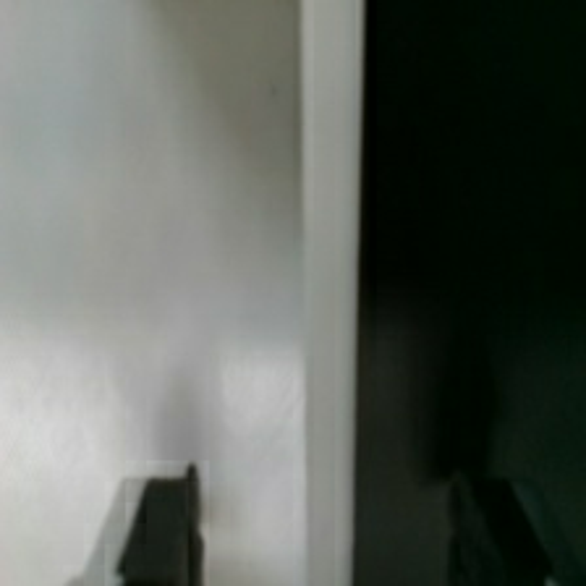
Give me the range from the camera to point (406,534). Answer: approximately 0.101 m
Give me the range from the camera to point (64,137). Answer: approximately 0.082 m
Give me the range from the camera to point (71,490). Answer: approximately 0.099 m
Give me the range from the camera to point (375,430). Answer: approximately 0.095 m
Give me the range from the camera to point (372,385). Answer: approximately 0.092 m
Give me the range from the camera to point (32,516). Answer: approximately 0.101 m
